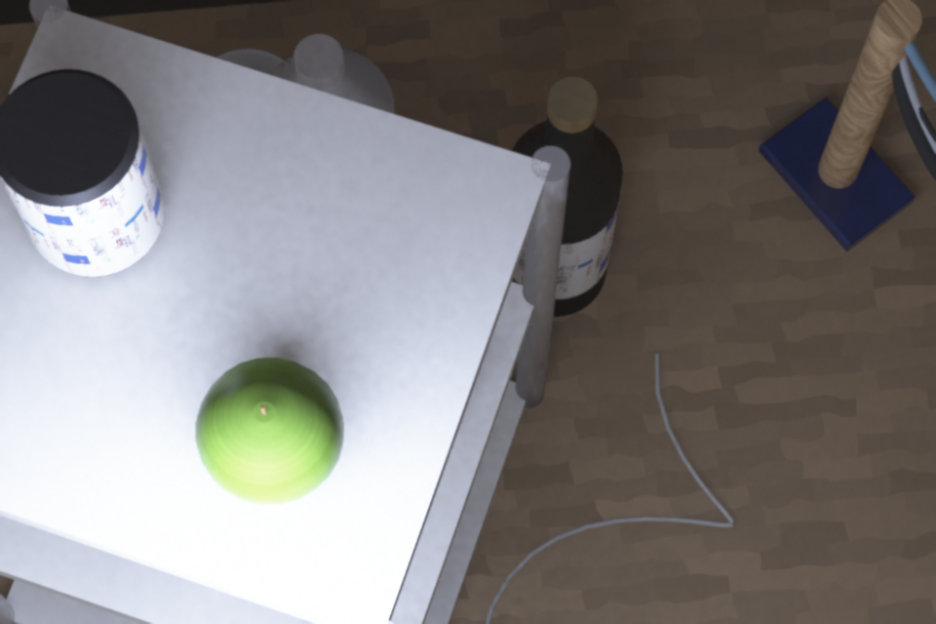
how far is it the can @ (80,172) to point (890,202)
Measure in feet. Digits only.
2.5
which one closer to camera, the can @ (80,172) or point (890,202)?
can @ (80,172)
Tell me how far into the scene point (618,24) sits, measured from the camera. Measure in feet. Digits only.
5.8
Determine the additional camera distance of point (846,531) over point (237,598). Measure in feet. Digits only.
0.8
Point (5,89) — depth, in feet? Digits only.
5.7
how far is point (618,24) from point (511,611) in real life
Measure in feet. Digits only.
1.5
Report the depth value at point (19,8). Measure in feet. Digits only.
6.8
